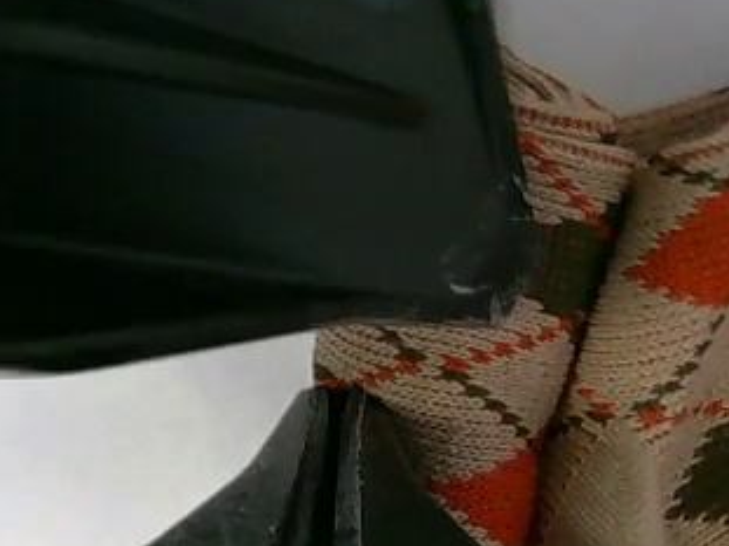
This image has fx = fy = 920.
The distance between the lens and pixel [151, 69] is 74 mm.
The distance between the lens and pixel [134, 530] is 198 mm.
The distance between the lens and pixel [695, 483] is 135 mm.
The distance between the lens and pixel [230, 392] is 188 mm.
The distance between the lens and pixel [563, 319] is 136 mm.
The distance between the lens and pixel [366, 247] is 98 mm.
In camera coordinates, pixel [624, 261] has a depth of 137 mm.
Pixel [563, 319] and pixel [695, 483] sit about 31 mm from each other.
